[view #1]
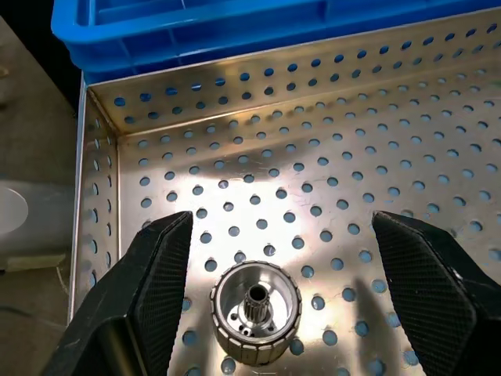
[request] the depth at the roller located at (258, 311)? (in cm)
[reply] 11.5
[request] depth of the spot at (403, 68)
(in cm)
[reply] 20.1
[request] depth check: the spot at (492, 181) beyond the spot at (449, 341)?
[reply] Yes.
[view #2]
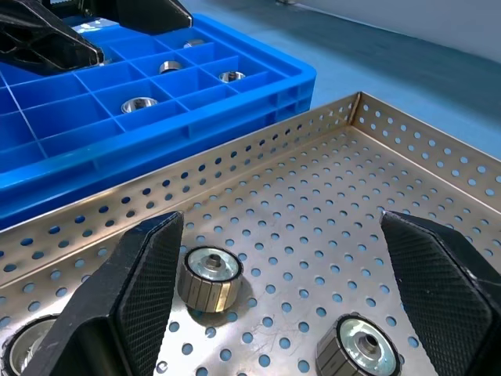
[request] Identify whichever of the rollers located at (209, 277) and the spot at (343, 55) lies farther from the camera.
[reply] spot at (343, 55)
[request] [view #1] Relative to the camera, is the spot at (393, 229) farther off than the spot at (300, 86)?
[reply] No.
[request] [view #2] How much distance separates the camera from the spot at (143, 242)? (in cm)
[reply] 7.4
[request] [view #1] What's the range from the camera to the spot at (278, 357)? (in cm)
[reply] 12.8
